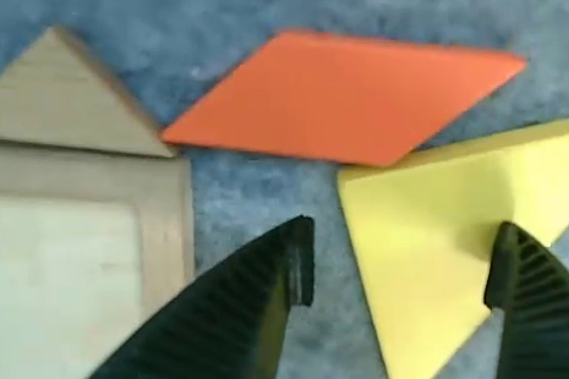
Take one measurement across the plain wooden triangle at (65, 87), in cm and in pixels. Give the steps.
Actual size ~ 2.3 cm
Endpoints: (59, 145), (71, 34)
Size in pixels = sqrt((71 - 59)**2 + (145 - 34)**2) = 112 px
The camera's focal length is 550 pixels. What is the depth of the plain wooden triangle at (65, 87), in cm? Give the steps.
Depth = focal length * actual size / size in pixels = 550 * 2.3 / 112 = 11.3 cm
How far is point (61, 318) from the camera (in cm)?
13.1
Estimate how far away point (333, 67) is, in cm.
10.2
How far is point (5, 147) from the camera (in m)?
0.117
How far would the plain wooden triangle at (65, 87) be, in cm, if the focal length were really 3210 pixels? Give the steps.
Depth = focal length * actual size / size in pixels = 3210 * 2.3 / 112 = 65.9 cm
